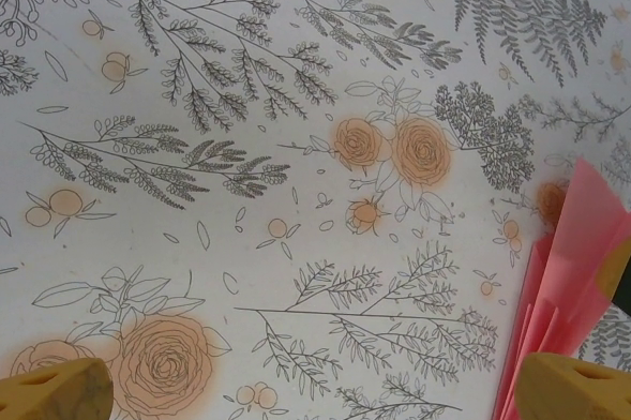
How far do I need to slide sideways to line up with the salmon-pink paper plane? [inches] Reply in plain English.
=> Estimate: 6.1 inches right.
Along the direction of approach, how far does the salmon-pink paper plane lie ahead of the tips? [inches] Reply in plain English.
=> Around 5.6 inches to go.
